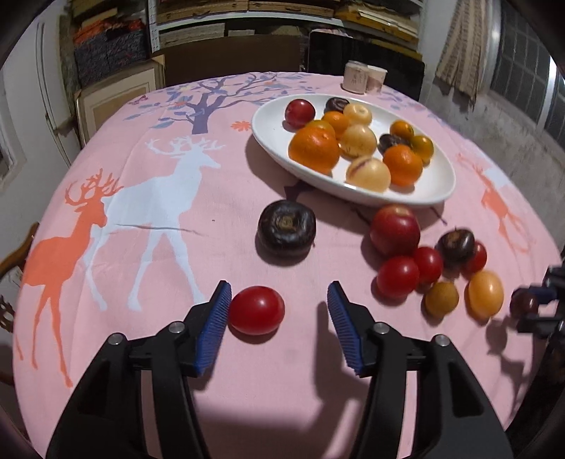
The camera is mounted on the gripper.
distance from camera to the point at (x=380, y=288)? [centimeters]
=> 12.7 centimeters
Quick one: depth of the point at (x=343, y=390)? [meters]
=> 0.094 meters
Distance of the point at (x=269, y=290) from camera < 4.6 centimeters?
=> No
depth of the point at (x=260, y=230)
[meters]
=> 0.147 meters
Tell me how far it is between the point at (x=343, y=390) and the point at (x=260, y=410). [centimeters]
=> 4.7 centimeters
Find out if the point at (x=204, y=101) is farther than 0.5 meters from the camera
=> No
